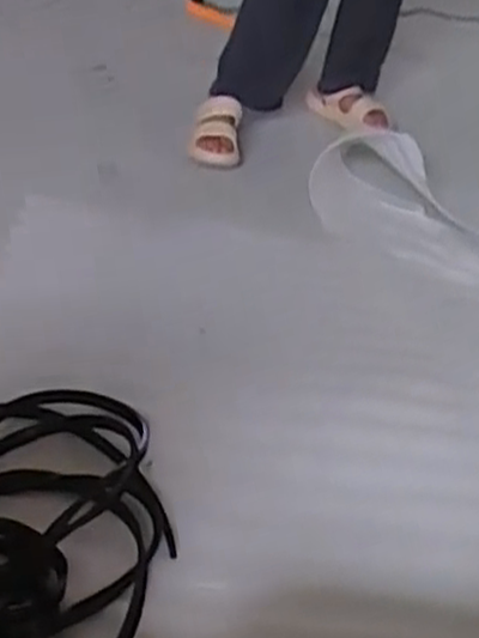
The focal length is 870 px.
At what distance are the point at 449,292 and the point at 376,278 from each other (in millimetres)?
128

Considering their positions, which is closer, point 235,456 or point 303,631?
point 303,631

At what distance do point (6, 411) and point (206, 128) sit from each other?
0.890m

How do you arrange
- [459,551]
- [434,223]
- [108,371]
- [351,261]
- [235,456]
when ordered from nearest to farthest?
[459,551] < [235,456] < [108,371] < [351,261] < [434,223]

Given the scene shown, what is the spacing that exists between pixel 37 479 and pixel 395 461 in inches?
17.80

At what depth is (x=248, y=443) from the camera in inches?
44.52

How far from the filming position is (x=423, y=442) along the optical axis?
1.152 meters

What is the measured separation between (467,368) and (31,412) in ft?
2.076

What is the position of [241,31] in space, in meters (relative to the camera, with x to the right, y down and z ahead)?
(0.002, -0.563, 1.839)

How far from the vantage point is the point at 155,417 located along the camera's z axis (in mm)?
1148

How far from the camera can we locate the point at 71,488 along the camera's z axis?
1004 millimetres

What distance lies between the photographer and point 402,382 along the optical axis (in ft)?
4.103

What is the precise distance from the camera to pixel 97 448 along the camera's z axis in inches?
41.44

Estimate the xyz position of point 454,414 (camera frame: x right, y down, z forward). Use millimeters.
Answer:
(296, 133, 1207)

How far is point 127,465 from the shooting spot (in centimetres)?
102.2

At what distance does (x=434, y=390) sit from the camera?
1.245 meters

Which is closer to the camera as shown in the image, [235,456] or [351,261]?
[235,456]

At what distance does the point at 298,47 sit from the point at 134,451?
121.7 cm

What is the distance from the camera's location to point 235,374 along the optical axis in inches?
48.23

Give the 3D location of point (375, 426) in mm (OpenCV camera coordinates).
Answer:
(182, 145, 1170)

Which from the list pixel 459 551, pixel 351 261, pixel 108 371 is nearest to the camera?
pixel 459 551

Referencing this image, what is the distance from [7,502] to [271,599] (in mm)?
327

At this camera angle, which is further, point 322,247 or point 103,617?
point 322,247
